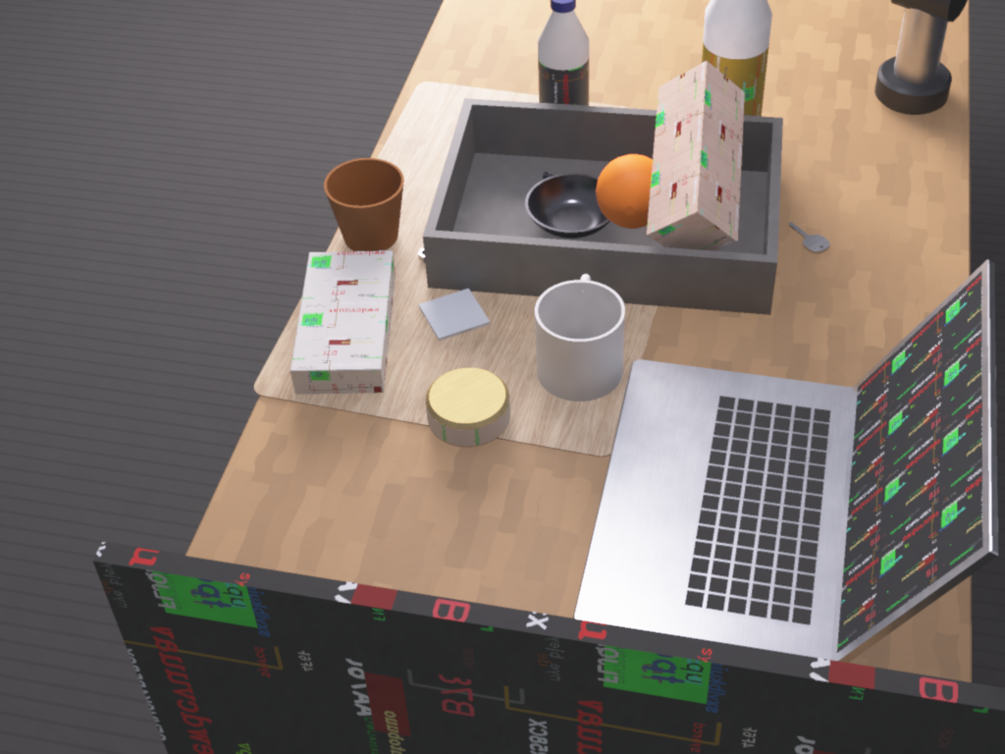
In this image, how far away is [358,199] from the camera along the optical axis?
169.3 centimetres

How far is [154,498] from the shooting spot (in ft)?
7.26

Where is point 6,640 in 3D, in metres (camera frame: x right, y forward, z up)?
(-0.697, 2.039, -0.370)

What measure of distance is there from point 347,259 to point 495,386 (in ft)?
0.85

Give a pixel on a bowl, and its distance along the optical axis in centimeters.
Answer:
(566, 205), 170.8 centimeters

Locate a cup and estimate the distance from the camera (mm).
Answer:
[363, 190], 1689 mm

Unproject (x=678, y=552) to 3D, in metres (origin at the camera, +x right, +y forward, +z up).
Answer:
(0.163, 1.339, -0.162)

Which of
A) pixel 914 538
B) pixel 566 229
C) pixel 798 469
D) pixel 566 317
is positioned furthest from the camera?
pixel 566 229

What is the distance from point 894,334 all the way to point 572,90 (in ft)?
1.59

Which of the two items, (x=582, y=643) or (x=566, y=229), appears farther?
(x=566, y=229)

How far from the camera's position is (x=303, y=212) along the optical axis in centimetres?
268.6

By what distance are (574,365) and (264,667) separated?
1.411ft

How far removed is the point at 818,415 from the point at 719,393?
0.10m

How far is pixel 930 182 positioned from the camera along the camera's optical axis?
1728 mm

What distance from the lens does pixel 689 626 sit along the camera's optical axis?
1.28 m

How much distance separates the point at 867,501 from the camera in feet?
4.35

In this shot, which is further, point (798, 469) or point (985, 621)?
point (985, 621)

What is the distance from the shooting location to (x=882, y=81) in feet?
5.97

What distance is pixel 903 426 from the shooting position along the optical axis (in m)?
1.33
